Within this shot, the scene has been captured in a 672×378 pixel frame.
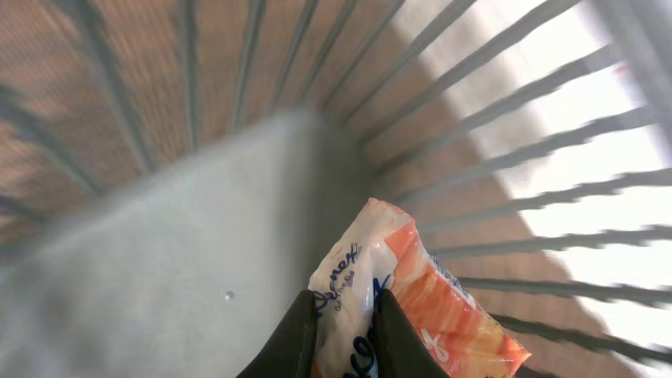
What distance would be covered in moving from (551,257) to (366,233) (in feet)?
0.69

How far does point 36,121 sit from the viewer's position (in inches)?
5.57

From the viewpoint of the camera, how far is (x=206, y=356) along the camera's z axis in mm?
270

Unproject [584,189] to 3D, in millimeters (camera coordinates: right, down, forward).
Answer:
(148, 0, 203)

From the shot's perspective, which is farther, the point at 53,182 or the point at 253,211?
the point at 253,211

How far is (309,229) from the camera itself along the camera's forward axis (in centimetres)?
32.8

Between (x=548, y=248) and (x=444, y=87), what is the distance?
0.14 m

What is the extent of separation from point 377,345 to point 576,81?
180 millimetres

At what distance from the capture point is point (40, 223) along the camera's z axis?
22.4cm

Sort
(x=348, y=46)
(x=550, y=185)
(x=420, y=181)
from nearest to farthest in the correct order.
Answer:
(x=550, y=185) < (x=348, y=46) < (x=420, y=181)

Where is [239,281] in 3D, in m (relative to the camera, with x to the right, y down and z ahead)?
(-0.085, 0.079, 0.293)

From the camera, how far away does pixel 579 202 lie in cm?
20.9

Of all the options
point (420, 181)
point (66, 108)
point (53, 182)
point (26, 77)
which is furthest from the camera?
point (420, 181)

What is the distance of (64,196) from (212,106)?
10.8cm

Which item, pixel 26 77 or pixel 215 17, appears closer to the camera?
pixel 26 77

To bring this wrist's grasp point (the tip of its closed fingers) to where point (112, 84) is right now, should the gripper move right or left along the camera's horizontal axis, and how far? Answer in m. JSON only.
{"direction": "left", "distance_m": 0.099}

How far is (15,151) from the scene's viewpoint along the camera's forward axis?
151 mm

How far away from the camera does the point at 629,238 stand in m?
0.20

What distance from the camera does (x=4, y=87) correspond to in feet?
0.39

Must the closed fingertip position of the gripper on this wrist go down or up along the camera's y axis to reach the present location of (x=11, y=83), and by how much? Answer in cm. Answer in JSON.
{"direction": "up", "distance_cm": 7.1}

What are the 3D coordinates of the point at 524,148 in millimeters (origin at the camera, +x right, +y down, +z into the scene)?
(120, -27, 219)

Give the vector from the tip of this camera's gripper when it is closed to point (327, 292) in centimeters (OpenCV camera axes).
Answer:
(-0.2, -0.7, -0.7)

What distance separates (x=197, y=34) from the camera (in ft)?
0.50

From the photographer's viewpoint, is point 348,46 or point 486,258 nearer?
point 348,46

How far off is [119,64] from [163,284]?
0.19 metres

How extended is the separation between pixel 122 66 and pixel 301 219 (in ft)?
0.69

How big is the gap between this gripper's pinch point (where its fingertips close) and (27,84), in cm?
13.7
